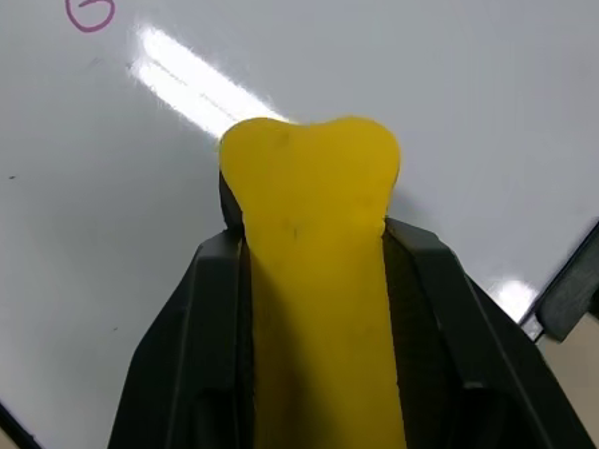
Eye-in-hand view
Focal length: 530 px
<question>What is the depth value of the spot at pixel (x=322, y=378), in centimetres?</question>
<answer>Looks like 8.8 centimetres.</answer>
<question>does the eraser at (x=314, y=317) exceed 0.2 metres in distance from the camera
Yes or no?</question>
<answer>no</answer>
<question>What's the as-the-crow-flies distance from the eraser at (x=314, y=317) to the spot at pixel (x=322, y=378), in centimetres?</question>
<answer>Somewhere around 1.0 centimetres.</answer>
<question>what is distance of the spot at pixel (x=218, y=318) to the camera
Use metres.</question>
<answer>Roughly 0.071 metres from the viewpoint.</answer>
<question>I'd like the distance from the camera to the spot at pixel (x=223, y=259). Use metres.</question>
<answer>I'd say 0.084 metres.</answer>
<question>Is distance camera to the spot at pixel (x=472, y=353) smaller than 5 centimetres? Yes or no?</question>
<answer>no</answer>
